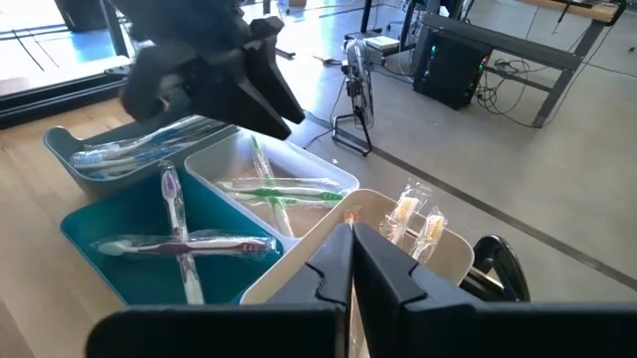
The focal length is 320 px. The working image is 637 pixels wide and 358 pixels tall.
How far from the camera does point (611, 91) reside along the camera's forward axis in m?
3.330

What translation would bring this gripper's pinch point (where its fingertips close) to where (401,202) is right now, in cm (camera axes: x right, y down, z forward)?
(6.8, 0.6, 22.3)

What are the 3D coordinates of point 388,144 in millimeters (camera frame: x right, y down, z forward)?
(425, -227, 2150)

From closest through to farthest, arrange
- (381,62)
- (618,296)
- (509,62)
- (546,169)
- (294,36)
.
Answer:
(618,296) → (546,169) → (509,62) → (381,62) → (294,36)

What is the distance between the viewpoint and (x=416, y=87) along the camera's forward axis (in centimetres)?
287.7

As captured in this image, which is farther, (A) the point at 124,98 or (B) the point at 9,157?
(B) the point at 9,157

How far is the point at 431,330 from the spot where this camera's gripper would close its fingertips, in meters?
0.062

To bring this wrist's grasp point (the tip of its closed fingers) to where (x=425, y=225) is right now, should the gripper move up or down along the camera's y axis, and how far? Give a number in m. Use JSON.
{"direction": "down", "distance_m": 0.027}

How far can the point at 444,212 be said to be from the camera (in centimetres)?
171.1

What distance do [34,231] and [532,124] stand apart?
3.094 m

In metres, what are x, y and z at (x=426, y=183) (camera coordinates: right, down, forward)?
(0.593, 0.028, 1.877)

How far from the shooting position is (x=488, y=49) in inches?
95.28

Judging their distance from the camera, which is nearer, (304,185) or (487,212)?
(304,185)

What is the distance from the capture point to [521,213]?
177.5cm

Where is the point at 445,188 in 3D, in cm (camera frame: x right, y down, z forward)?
(70.0, 5.7, 186.6)

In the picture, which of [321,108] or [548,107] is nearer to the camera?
[321,108]

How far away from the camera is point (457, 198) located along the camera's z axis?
1.808 meters

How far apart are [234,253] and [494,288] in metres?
0.280

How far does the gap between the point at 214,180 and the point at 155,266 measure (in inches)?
5.12

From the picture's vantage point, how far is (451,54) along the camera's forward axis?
255.6 cm

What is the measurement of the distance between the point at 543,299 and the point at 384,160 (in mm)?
1064

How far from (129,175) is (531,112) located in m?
3.209

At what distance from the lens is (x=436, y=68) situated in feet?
8.807

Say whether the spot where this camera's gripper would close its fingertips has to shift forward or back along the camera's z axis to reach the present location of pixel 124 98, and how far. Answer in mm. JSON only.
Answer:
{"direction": "forward", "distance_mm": 91}

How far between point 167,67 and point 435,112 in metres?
2.637

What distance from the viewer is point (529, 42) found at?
241.1cm

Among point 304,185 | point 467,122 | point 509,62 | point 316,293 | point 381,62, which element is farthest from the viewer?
point 381,62
